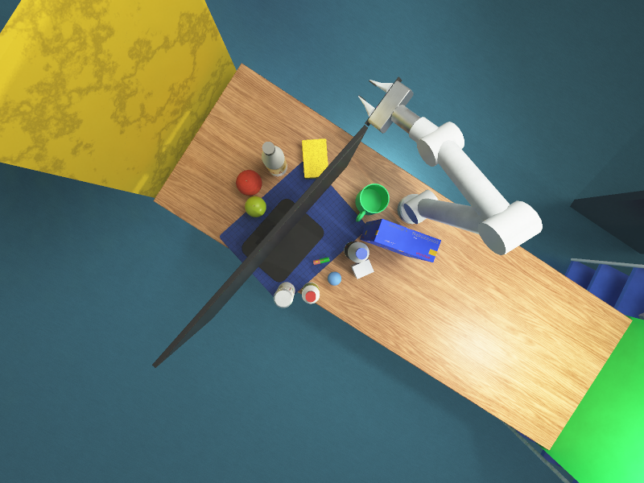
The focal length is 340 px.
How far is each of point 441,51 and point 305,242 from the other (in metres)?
1.33

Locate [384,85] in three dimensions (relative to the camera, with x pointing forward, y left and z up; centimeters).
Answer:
(81.7, -15.1, 37.6)

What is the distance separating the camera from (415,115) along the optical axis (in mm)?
778

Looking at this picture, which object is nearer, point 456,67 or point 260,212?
point 260,212

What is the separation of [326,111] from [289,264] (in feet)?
3.20

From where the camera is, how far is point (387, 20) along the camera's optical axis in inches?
66.41

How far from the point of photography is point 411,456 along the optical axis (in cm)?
174.1

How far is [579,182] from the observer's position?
173.9 cm

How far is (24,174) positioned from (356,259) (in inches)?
68.62

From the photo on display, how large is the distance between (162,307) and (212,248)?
38.6 centimetres

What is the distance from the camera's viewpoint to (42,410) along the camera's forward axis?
5.485 feet

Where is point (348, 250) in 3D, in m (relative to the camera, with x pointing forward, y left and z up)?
(0.928, -0.074, -0.025)

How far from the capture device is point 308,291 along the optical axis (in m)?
0.95

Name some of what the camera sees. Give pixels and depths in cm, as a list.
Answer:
- box [401,240]: 82.5 cm
- can [284,295]: 91.7 cm
- block [362,269]: 101.6 cm
- bottle [274,159]: 87.2 cm

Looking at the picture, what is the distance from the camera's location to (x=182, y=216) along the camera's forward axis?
1.04 meters

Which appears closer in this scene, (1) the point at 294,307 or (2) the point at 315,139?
(2) the point at 315,139

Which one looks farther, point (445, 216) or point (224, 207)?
point (224, 207)

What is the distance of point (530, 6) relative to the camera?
171.0cm
